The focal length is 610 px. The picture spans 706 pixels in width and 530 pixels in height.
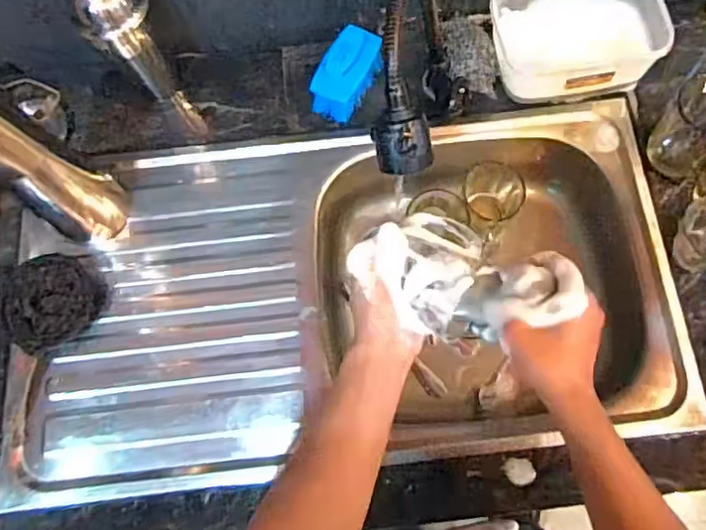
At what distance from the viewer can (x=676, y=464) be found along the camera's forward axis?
1.986 feet

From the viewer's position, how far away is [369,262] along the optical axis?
542 millimetres

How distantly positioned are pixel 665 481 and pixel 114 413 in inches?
22.76

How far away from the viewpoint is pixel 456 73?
0.72m

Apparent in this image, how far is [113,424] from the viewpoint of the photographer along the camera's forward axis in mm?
674

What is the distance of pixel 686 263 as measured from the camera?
2.181 feet

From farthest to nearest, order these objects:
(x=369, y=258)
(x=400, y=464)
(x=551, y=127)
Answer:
(x=551, y=127) → (x=400, y=464) → (x=369, y=258)

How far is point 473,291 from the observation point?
56.1 cm

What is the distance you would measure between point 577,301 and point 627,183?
0.29 m

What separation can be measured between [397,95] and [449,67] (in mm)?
268

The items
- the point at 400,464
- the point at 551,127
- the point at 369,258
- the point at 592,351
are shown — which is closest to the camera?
the point at 592,351

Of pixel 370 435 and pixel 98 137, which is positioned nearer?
pixel 370 435

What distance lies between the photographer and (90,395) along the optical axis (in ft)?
2.22

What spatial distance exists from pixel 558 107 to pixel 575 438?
1.444 feet

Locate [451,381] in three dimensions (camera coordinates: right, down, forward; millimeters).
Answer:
(128, 149, 779)

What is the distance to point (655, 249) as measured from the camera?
2.219ft

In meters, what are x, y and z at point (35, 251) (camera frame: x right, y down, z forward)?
(-0.368, -0.017, 0.743)

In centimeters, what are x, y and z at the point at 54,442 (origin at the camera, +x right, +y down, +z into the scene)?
(-31.0, 18.5, 67.3)

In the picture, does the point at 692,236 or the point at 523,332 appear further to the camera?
the point at 692,236

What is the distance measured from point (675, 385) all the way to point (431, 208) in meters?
0.34

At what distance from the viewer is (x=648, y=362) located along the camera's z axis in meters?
0.66

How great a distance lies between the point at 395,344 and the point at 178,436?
287mm

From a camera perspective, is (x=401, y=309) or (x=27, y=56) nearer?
(x=401, y=309)
